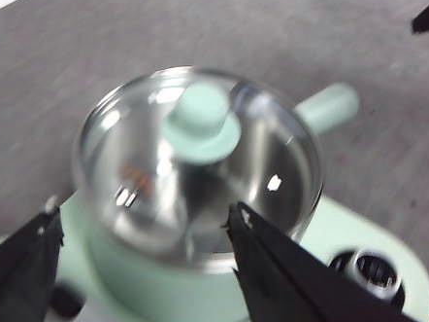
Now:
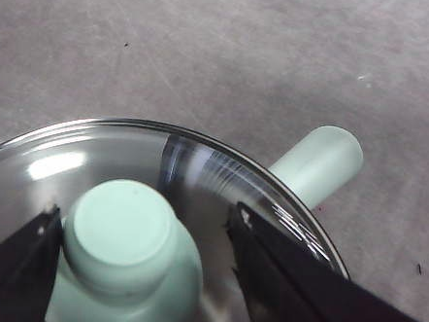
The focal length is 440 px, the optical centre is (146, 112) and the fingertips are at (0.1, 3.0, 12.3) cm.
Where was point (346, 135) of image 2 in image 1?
[350, 90]
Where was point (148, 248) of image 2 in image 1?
[215, 109]
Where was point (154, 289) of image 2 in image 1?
[217, 133]
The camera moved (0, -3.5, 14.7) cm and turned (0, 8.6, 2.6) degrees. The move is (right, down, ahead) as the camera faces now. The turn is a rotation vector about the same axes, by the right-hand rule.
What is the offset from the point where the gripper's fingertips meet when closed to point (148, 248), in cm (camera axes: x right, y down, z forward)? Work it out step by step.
Match in image 1: (215, 109)
Lens distortion: small
With the camera's turn undone = (215, 109) rotated by (0, -8.6, -2.6) degrees = (148, 107)
Shift in y = 107 − 248 = -141 px
Pixels from centre = 107 − 112 = -5 px
Depth = (focal length × move down − pixels from centre × move ahead) / shift = (440 × (-3.5) − (-5) × 14.7) / (-141) = (-1540 − (-73.5)) / (-141) = -1466.5 / (-141) = 10.4 cm
Right of the camera = (x − centre x) × depth / focal length = (148 − 146) × 10.4 / 440 = 0.0 cm
Down from the camera = (y − centre y) × depth / focal length = (248 − 112) × 10.4 / 440 = 3.2 cm
Offset = (right, down, depth) − fingertips = (0.0, 3.2, 10.4) − (0.1, 3.0, 12.3) = (-0.1, 0.2, -1.9) cm
Between the fingers? yes
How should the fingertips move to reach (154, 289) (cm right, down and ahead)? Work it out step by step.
Match in image 1: (217, 133)
Lens distortion: small
With the camera's turn undone = (217, 133) rotated by (0, -8.6, -2.6) degrees = (151, 131)
Shift in y = 131 − 289 = -158 px
Pixels from centre = 131 − 112 = 19 px
Depth = (focal length × move down − pixels from centre × move ahead) / shift = (440 × (-3.5) − 19 × 14.7) / (-158) = (-1540 − 279.3) / (-158) = -1819.3 / (-158) = 11.5 cm
Right of the camera = (x − centre x) × depth / focal length = (154 − 146) × 11.5 / 440 = 0.2 cm
Down from the camera = (y − centre y) × depth / focal length = (289 − 112) × 11.5 / 440 = 4.6 cm
Offset = (right, down, depth) − fingertips = (0.2, 4.6, 11.5) − (0.1, 3.0, 12.3) = (0.1, 1.6, -0.8) cm
Between the fingers? maybe
